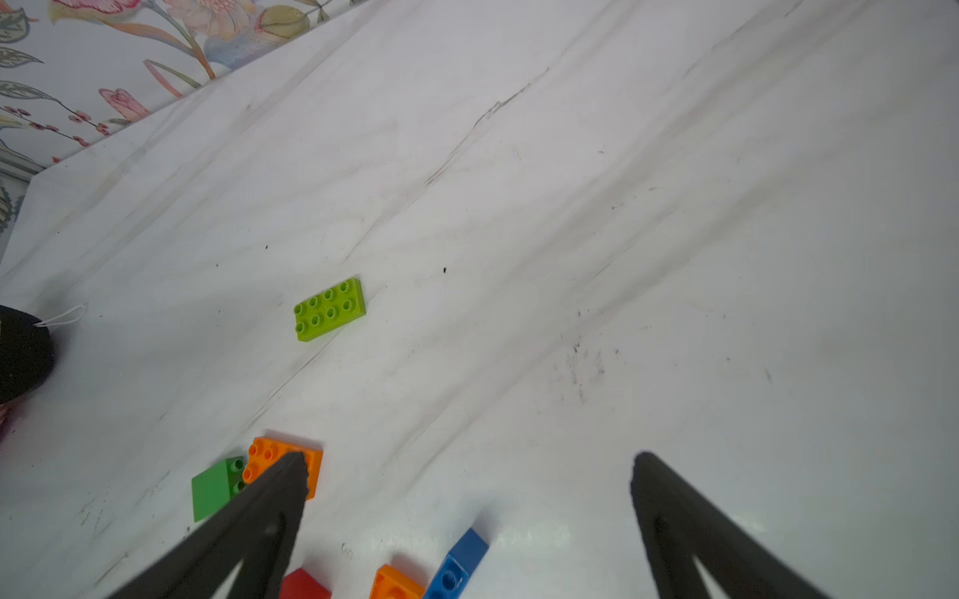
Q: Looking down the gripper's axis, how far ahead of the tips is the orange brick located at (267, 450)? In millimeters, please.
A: about 118 mm
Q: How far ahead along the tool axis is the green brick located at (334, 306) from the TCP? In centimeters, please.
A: about 18.5 cm
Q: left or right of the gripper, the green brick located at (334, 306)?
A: left
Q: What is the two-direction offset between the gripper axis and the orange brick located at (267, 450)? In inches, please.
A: left 6.2 in; down 5.4 in
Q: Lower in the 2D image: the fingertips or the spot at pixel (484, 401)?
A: the fingertips
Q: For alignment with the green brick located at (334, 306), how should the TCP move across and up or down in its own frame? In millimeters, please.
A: left 116 mm; down 54 mm
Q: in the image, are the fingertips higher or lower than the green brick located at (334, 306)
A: lower
